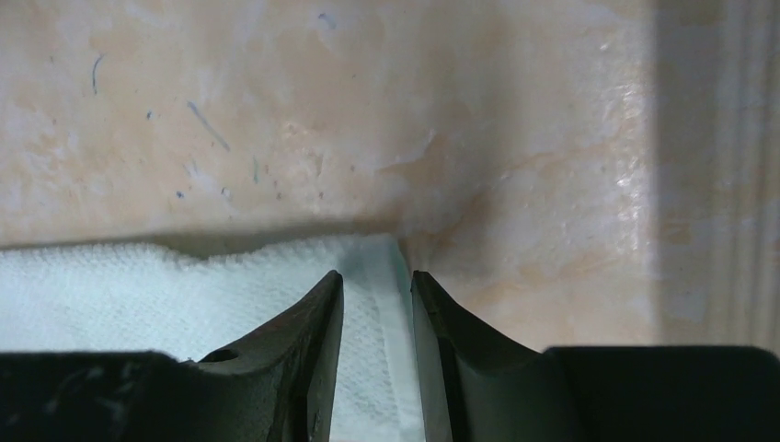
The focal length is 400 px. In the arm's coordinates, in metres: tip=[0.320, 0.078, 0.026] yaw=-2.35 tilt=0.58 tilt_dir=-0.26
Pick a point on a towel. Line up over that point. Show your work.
Towel: pixel (112, 296)
Where the gripper would land: (386, 268)
Offset right in the image ≈ -0.158 m
Offset up in the image ≈ -0.045 m
Image right, in the arm's axes = (cos(yaw), sin(yaw)) = (cos(-2.35), sin(-2.35)) = (-0.703, -0.711)
Image up, in the arm's axes = (-sin(yaw), cos(yaw)) = (0.711, -0.703)
Move = offset right × image right + offset up × image up = -0.158 × (-0.703, -0.711) + (-0.045) × (0.711, -0.703) = (0.079, 0.144) m
Goal = tip + move = (0.320, 0.078) + (0.079, 0.144) = (0.399, 0.222) m
Distance to move = √(0.079² + 0.144²) = 0.164 m
Lined up before moving (within 0.02 m)? 0.164 ≥ 0.02, so no
